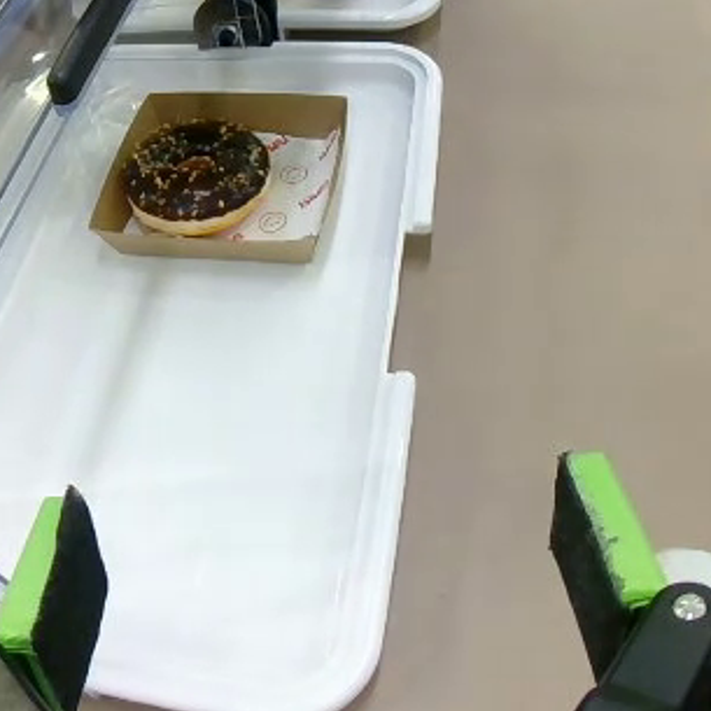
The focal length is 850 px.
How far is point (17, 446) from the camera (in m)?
0.441
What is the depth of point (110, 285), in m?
0.509
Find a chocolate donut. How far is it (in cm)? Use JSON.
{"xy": [194, 176], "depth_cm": 52.4}
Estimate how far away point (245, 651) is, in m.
0.351
